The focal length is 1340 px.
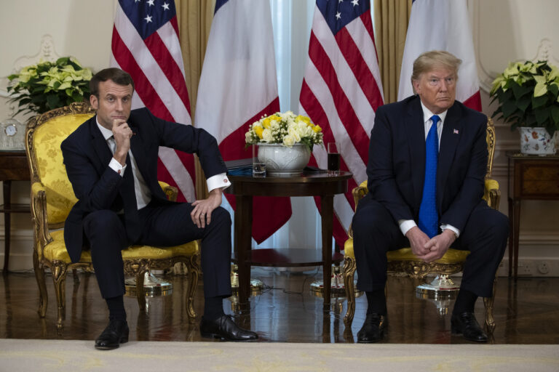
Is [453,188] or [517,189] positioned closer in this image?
[453,188]

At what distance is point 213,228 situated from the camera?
664 centimetres

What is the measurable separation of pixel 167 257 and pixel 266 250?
2259mm

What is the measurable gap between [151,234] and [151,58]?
3.12 meters

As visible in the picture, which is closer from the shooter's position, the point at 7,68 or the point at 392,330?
the point at 392,330

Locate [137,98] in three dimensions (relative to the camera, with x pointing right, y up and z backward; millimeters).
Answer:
(-1030, 635, -9695)

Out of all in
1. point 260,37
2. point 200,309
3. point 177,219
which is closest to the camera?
point 177,219

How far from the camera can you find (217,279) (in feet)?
21.4

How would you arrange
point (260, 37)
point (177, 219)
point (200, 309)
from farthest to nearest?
point (260, 37), point (200, 309), point (177, 219)

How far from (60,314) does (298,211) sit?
389cm

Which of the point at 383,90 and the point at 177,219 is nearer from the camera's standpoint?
the point at 177,219

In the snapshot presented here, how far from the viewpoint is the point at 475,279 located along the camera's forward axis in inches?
258

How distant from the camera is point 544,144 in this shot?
934 centimetres

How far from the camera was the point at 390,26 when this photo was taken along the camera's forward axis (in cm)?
998

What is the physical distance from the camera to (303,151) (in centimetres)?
787

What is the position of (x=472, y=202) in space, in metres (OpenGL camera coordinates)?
(0.98, -0.08, -6.79)

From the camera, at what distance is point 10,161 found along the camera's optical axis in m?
9.52

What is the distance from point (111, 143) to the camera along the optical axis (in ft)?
22.4

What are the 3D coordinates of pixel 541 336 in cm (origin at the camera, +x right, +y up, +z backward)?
(135, -77, -689)

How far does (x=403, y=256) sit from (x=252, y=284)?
8.50ft

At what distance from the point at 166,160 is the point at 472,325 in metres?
3.66

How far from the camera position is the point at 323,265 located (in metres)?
8.02

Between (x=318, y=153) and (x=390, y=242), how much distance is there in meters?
2.93
